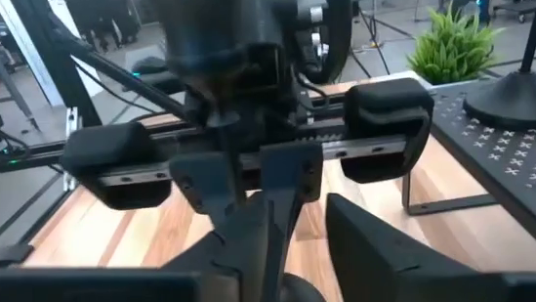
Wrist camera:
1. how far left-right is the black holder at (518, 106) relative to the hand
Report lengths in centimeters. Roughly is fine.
right by 16
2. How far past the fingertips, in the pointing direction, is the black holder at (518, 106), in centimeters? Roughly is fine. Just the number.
12
